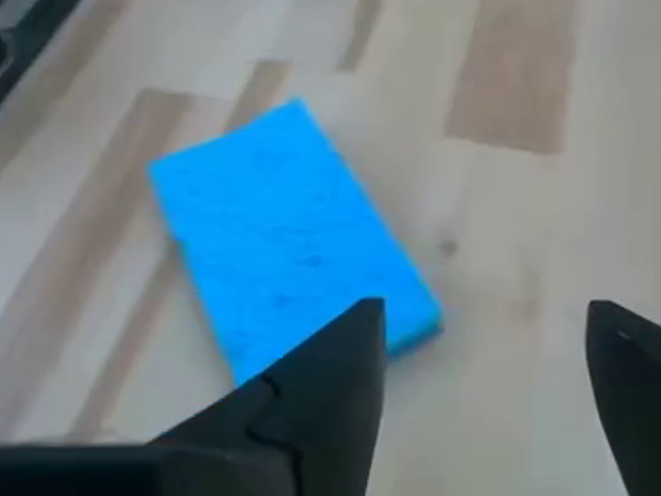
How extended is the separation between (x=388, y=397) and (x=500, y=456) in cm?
4.0

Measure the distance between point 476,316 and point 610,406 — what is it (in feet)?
0.373

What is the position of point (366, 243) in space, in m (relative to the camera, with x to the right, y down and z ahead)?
(0.013, -0.002, 0.208)

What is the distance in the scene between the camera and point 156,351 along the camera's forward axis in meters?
0.218

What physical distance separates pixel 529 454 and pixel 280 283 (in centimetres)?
9.7

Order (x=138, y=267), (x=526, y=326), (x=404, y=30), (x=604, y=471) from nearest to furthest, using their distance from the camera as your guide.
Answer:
1. (x=604, y=471)
2. (x=526, y=326)
3. (x=138, y=267)
4. (x=404, y=30)

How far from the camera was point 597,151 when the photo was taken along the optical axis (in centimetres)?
22.9

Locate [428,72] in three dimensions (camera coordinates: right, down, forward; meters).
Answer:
(0.045, -0.080, 0.266)

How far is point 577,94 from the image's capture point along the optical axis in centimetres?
24.6

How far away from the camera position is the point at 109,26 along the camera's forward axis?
0.316 meters

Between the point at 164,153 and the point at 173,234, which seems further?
the point at 164,153

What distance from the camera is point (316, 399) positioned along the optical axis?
7.0 cm

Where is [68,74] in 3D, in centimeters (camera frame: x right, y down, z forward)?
(-12.2, -8.2, 30.1)

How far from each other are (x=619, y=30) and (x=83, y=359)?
26.4cm

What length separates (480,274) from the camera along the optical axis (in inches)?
8.31

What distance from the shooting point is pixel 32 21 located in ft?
1.064

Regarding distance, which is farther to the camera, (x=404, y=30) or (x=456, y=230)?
(x=404, y=30)

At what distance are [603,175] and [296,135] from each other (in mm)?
123

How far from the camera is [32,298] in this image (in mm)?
239

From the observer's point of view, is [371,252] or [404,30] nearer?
[371,252]

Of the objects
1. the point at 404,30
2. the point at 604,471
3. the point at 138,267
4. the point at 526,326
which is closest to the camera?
the point at 604,471

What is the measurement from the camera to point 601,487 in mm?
169

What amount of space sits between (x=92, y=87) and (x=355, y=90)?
0.123 m
